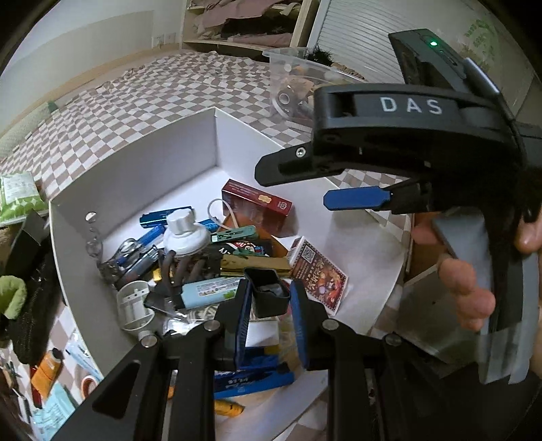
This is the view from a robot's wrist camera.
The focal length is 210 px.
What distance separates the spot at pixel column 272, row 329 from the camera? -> about 5.8 in
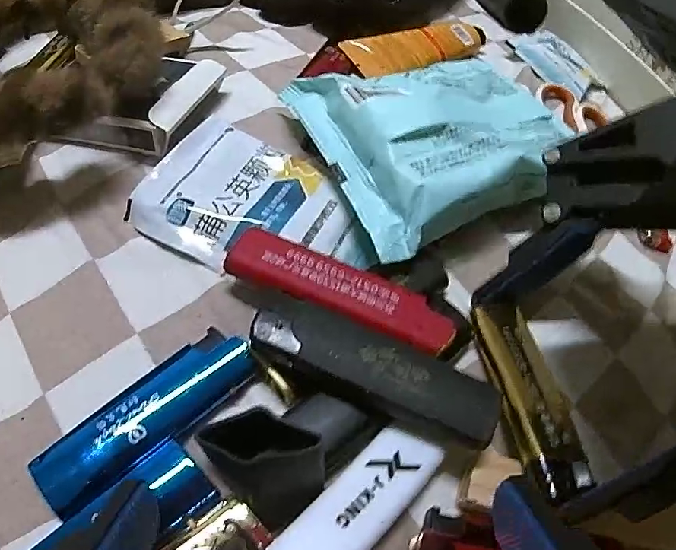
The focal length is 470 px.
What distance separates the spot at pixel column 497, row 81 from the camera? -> about 9.1 in
